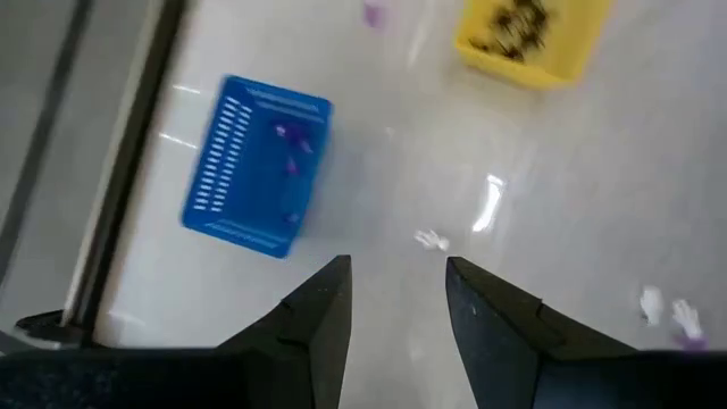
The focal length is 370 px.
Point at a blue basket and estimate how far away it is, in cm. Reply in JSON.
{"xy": [266, 141], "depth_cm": 39.9}
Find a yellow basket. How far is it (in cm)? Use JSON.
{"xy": [576, 21], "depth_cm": 35.4}
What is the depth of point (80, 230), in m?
1.362
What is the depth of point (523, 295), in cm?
7.9
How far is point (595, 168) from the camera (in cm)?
36.0
